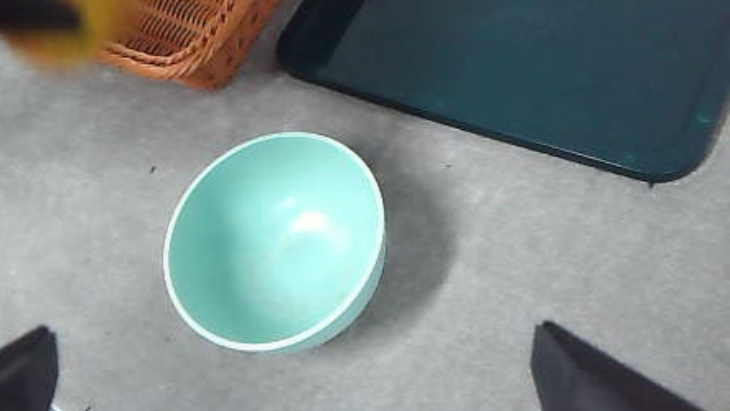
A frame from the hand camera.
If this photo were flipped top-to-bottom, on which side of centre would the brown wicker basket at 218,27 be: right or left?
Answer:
Left
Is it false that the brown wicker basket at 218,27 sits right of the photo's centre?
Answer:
Yes
